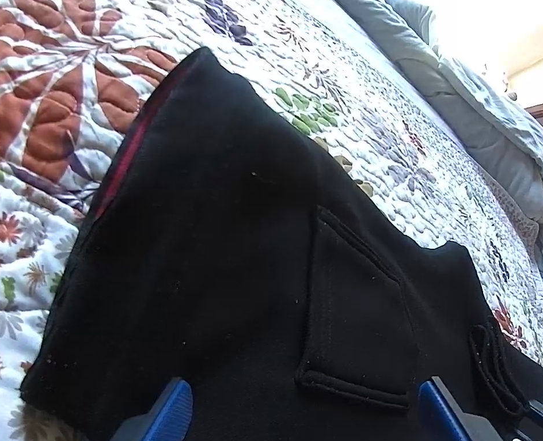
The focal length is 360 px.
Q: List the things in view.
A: A black garment, a floral quilted cover, a pale rumpled cover and the tips of a gripper.
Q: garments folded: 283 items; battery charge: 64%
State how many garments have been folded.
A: 283 items
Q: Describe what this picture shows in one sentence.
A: A black garment with a sewn pocket lies on a floral quilted cover, with a pale bluish-grey cover bunched up behind it and gripper tips at the bottom edge.
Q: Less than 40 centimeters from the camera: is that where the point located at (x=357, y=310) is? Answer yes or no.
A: yes
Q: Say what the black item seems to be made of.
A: Fabric
